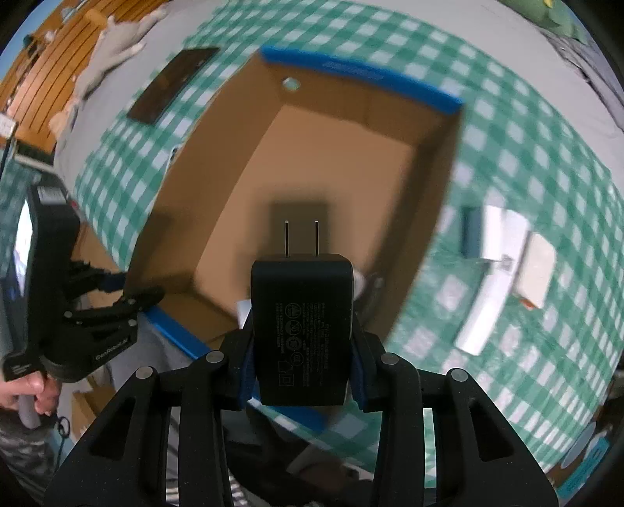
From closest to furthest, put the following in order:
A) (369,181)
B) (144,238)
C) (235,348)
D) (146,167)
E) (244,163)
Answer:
(235,348) < (144,238) < (369,181) < (244,163) < (146,167)

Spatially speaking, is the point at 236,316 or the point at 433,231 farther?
the point at 236,316

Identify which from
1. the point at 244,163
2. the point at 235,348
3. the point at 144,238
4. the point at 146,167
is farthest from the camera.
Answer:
the point at 146,167

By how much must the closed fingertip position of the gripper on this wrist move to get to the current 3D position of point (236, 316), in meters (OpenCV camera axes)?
(-0.083, 0.043, 0.158)

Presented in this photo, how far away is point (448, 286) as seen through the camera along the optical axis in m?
0.240

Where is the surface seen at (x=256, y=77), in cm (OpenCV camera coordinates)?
(-5.4, -20.8, 22.7)

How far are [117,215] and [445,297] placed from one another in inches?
21.24

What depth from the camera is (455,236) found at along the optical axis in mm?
243

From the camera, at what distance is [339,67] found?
0.189 m

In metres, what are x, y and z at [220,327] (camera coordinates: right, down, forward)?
(-0.090, 0.082, 0.246)

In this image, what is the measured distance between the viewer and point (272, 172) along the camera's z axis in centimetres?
29.7

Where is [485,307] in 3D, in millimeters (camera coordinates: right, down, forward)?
(216, 64, 220)

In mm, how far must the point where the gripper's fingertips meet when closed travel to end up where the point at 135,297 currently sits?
154

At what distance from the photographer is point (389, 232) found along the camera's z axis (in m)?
0.261

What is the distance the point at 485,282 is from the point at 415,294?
92mm

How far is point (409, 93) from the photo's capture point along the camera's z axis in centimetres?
17.9

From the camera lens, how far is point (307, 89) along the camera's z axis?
0.820ft

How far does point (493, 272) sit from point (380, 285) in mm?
145

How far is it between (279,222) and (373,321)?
156 mm

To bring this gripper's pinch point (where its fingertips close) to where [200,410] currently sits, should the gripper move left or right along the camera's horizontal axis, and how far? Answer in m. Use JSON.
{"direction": "left", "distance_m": 0.027}

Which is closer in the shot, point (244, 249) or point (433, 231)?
point (433, 231)

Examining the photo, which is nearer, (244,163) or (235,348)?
(235,348)

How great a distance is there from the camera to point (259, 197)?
0.297 meters

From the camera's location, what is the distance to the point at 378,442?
9.06 inches

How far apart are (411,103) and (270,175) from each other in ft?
0.630

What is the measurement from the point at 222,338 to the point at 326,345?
0.172m

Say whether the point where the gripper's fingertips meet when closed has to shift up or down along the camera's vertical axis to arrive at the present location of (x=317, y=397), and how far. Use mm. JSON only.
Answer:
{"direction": "down", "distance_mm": 23}
